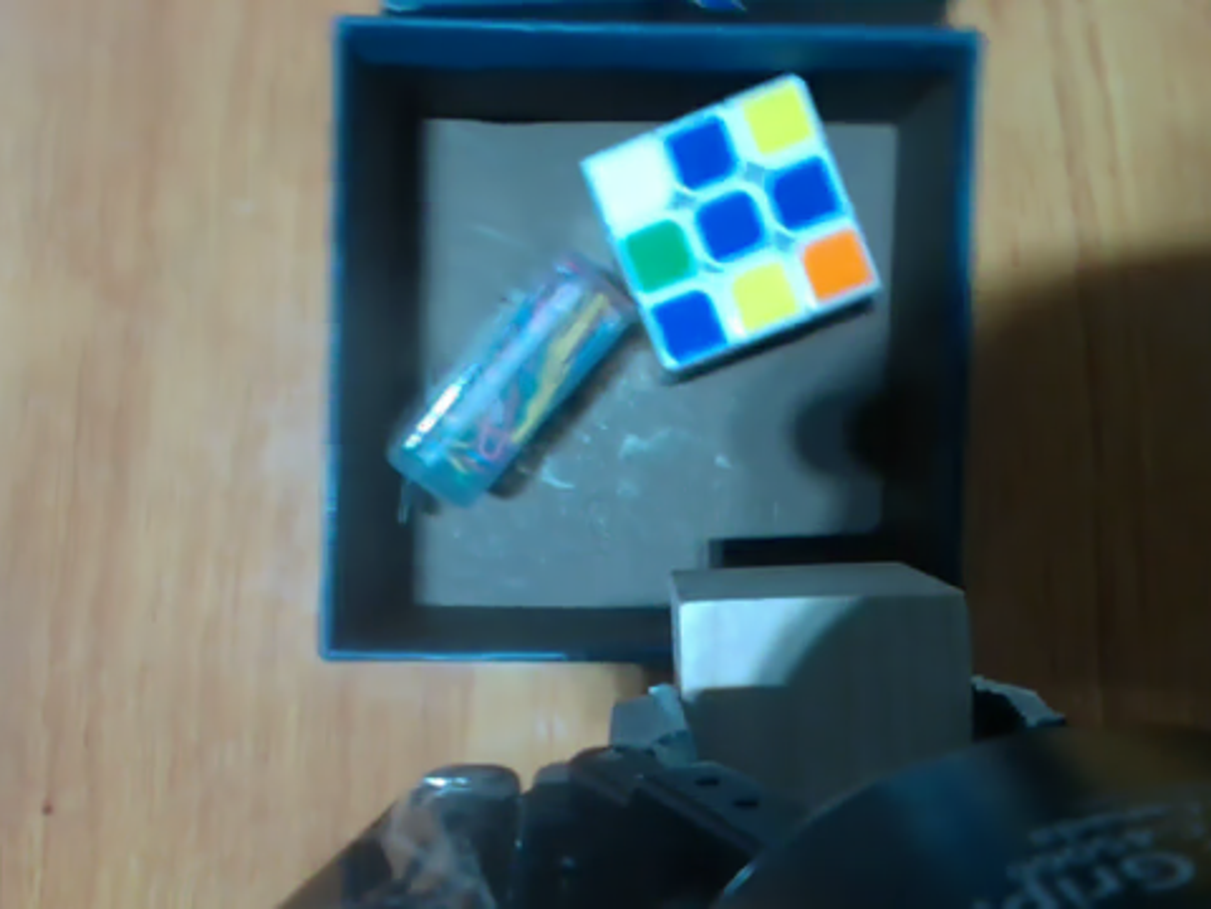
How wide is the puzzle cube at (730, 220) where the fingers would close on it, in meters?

0.056 meters.

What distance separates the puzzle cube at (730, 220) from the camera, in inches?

10.7 inches.

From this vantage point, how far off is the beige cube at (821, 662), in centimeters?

17.3 centimeters.

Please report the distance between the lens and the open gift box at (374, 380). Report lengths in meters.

0.291 meters.

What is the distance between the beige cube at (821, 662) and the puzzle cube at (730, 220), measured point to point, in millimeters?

132 millimeters.

